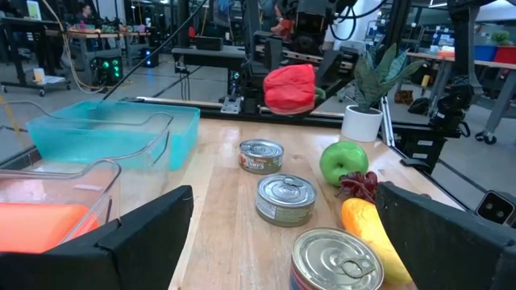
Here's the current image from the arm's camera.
Q1. Is the gripper more to the left than the apple is? Yes or no?
A1. yes

Q2. Robot, how far are your fingertips from the teal plastic tray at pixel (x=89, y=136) (cm)? Number only.
A2. 43.5

Q3. Report the distance the apple lies ahead of the fingertips along the gripper's heading. (Unit: cm) Number only.
A3. 31.0

